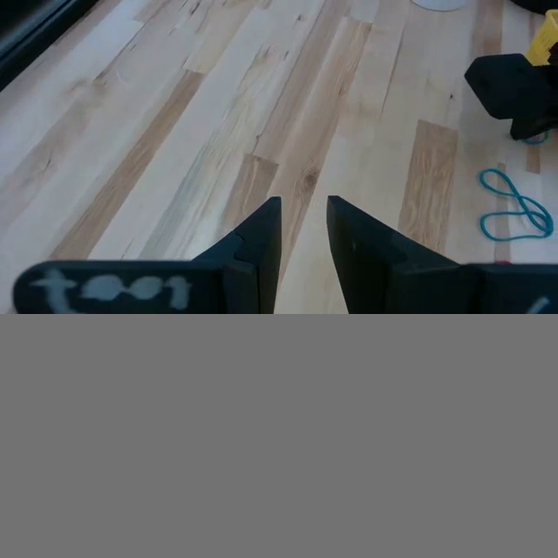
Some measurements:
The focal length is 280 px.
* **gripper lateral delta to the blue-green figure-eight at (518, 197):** 23.4 cm right
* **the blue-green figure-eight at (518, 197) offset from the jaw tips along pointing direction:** 16.2 cm
